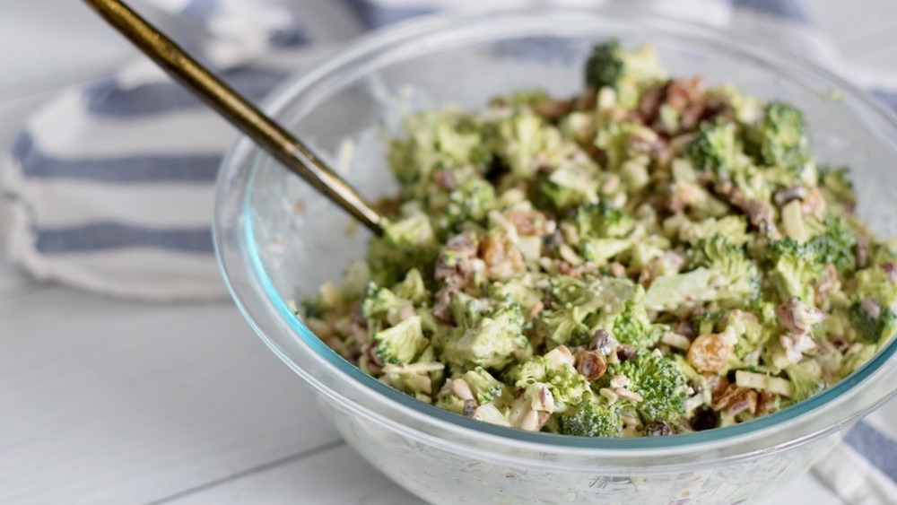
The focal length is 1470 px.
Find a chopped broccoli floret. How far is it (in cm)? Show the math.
Location: (490, 340)
Edges: (444, 361), (525, 321)
Span in the image = √((525 - 444)² + (361 - 321)²) = 90 px
Physical span ≈ 2.6 cm
Distance = focal length × physical span / span in the image = 1470 × 2.6 / 90 = 42.5 cm
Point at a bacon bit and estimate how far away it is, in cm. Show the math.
Location: (458, 262)
Edges: (448, 286), (466, 233)
Span in the image = √((466 - 448)² + (286 - 233)²) = 56 px
Physical span ≈ 1.7 cm
Distance = focal length × physical span / span in the image = 1470 × 1.7 / 56 = 44.6 cm
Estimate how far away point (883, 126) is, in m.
0.51
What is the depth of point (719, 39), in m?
0.55
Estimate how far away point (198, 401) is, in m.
0.52
